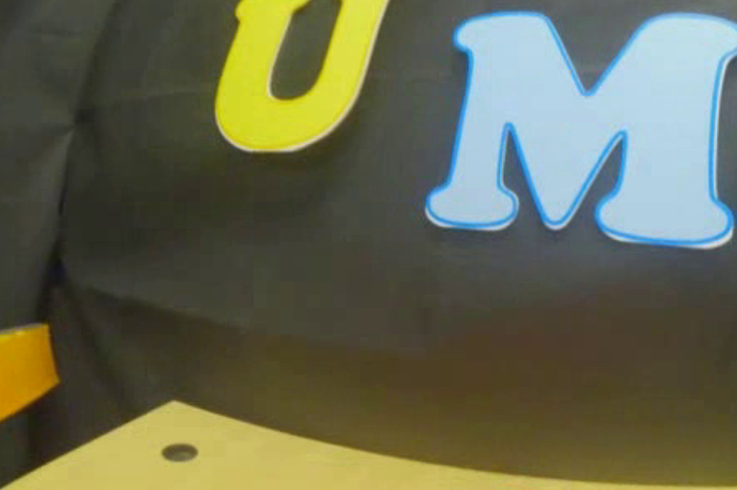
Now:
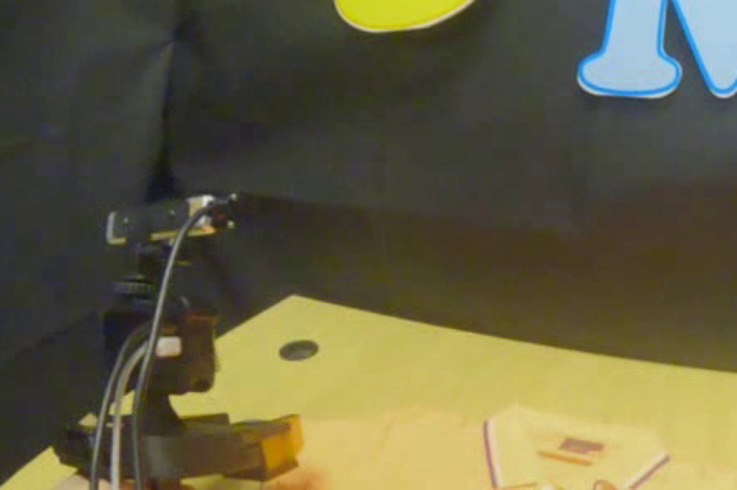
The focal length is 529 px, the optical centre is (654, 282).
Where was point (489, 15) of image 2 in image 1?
[351, 139]
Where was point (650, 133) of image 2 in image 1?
[490, 263]
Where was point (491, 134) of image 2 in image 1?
[347, 259]
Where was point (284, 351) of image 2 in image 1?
[166, 452]
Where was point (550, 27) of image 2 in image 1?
[406, 153]
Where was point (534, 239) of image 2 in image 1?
[387, 359]
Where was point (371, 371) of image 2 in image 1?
[246, 475]
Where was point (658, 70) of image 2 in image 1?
[497, 202]
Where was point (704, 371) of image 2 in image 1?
[555, 482]
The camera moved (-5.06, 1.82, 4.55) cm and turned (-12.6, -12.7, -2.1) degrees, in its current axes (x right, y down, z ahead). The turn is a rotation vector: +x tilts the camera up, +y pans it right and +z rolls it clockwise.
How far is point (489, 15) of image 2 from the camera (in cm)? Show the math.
Same point in image 1: (351, 139)
Lens distortion: too large to triangulate
Depth by eye ≈ 52.1 cm
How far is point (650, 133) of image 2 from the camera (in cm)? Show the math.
Same point in image 1: (490, 263)
Lens distortion: too large to triangulate
Depth by eye ≈ 54.7 cm
